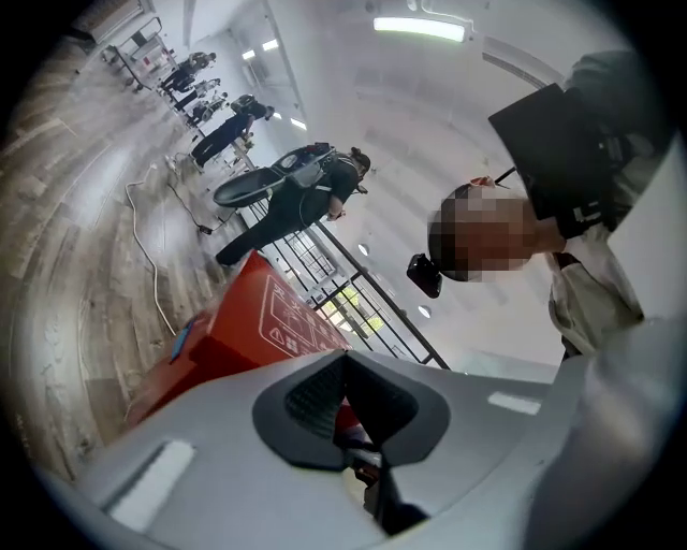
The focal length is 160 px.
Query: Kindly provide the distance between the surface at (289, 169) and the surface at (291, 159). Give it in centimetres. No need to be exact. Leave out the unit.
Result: 11
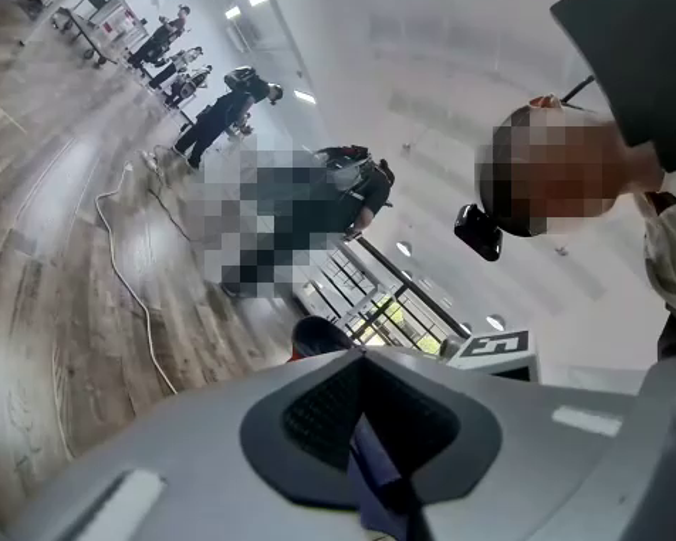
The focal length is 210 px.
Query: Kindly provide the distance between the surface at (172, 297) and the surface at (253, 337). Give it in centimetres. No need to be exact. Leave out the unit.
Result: 49
